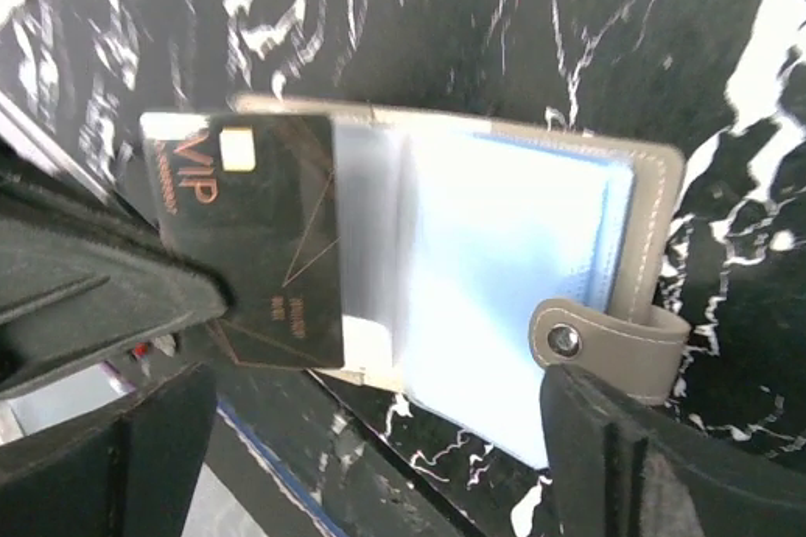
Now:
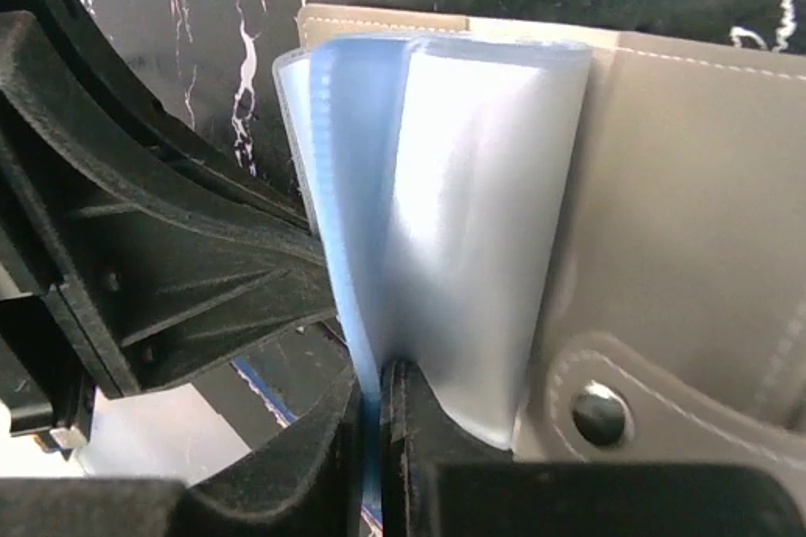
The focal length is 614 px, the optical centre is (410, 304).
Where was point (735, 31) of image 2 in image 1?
[547, 114]
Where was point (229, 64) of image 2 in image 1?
hidden
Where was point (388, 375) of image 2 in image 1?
moved
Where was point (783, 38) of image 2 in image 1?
[572, 117]
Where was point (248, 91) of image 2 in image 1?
hidden
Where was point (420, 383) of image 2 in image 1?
moved
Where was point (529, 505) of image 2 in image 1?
on the gripper
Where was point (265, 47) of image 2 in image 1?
hidden
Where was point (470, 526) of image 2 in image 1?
on the gripper
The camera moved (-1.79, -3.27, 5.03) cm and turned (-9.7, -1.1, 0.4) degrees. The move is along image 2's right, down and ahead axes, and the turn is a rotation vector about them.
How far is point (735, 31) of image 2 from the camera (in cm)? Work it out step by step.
Same point in image 1: (547, 114)
Lens distortion: small
Corrected for the turn = (547, 114) rotated by (9.7, 1.1, -0.4) degrees = (568, -10)
Disparity in x = 568 - 735 = -167 px
Pixels from centre = 568 - 410 = 158 px
Depth = (focal length × move right - pixels from centre × move ahead) / disparity = (614 × (-1.79) - 158 × 5.03) / (-167) = (-1099.06 - 794.74) / (-167) = -1893.8 / (-167) = 11.3 cm
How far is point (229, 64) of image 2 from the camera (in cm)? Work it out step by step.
Same point in image 1: hidden, so can't triangulate
Estimated depth ≈ 22.4 cm
